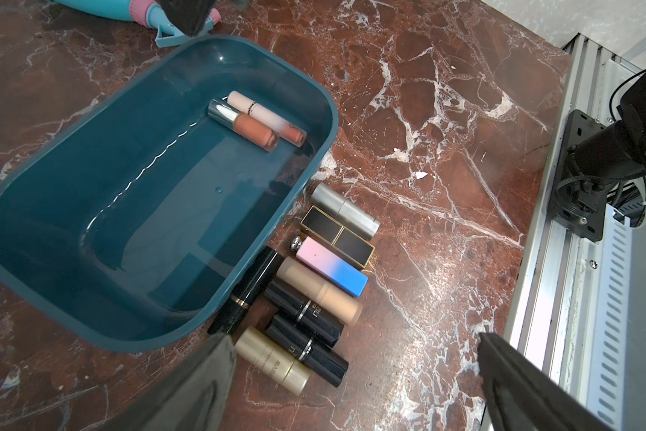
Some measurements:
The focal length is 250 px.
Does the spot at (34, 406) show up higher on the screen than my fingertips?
no

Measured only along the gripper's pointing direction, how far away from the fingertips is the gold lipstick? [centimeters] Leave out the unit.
6.6

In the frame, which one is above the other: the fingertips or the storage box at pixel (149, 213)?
the storage box at pixel (149, 213)

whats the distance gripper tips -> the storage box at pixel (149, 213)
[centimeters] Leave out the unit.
24.2

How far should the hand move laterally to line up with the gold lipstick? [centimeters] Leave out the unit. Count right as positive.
-6.4

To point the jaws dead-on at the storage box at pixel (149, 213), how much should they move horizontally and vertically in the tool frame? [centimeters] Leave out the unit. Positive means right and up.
(-19.2, -2.8)

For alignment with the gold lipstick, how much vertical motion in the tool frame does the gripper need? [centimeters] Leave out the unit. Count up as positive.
-10.9

